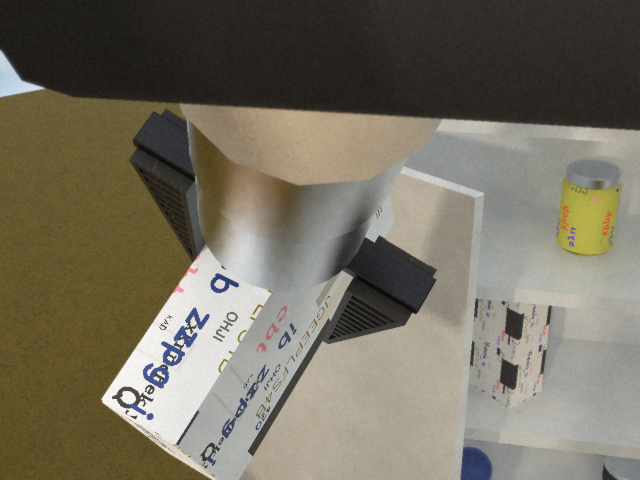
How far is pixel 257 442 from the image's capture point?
1.536 ft

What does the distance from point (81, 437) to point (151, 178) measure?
2.008 m

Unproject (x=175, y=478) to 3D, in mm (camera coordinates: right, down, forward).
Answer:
(-316, 521, 2102)

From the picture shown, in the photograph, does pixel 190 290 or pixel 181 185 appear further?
pixel 190 290

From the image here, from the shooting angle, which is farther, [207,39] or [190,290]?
[190,290]

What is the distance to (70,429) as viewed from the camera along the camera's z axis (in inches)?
88.82

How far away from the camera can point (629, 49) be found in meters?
0.123

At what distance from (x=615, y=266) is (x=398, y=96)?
1101mm

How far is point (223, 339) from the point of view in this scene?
400mm

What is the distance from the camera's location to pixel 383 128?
18.3 cm

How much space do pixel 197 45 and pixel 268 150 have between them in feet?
0.201

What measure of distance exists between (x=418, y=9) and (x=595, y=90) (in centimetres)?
2.8

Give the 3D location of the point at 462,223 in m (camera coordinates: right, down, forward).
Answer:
(0.130, -0.015, 0.878)

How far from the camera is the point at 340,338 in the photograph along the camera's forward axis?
1.333 ft

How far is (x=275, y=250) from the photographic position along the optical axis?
275 mm

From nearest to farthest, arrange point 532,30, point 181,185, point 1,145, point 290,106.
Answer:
point 532,30
point 290,106
point 181,185
point 1,145

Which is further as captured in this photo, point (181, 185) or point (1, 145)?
point (1, 145)

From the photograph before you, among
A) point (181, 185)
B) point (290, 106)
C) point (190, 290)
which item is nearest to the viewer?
point (290, 106)

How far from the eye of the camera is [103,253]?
3.061 m

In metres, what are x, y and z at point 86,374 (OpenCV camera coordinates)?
(-0.596, 0.344, 2.458)

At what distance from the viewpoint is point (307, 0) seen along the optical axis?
0.124m

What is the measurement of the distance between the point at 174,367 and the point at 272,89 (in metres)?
0.272

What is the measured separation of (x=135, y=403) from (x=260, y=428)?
0.087 meters
